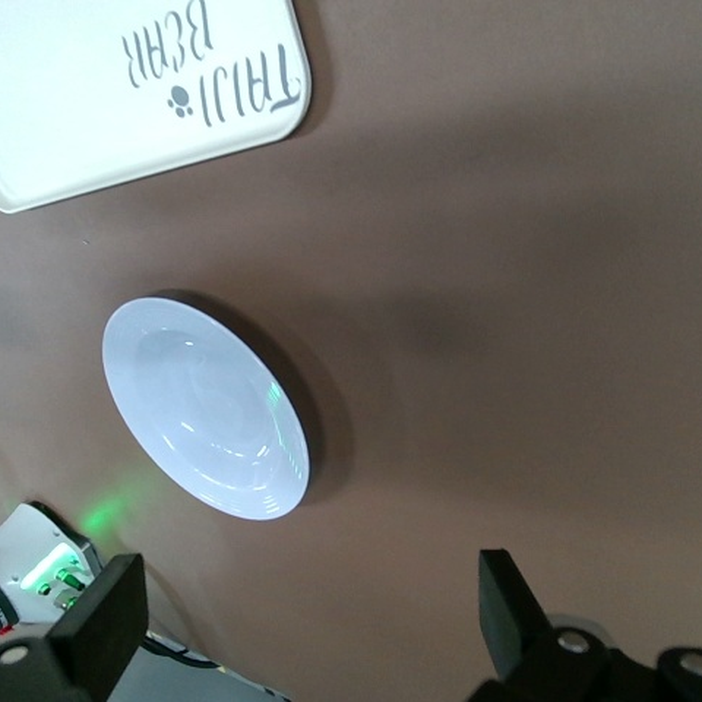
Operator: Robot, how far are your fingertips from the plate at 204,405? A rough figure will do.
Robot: Close to 14 inches.
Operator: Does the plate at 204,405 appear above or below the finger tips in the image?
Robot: In the image, the plate at 204,405 is above the finger tips.
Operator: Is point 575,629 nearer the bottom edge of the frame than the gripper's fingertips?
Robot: Yes.
